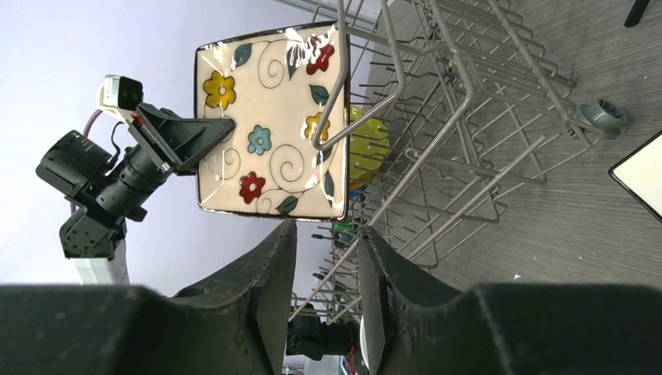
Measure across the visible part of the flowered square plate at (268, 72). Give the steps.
Physical size: about 21.4 cm
Opposite edges: (267, 31), (273, 216)
Size in pixels = sqrt((273 - 267)^2 + (216 - 31)^2) = 185 px
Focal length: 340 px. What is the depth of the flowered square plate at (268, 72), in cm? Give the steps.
Distance = focal length * physical size / size in pixels = 340 * 21.4 / 185 = 39.3 cm
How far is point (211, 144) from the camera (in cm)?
41.7
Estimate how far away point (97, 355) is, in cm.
3.0
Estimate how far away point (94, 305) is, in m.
0.033
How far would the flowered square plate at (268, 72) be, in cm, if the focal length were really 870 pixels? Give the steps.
Distance = focal length * physical size / size in pixels = 870 * 21.4 / 185 = 100.6 cm
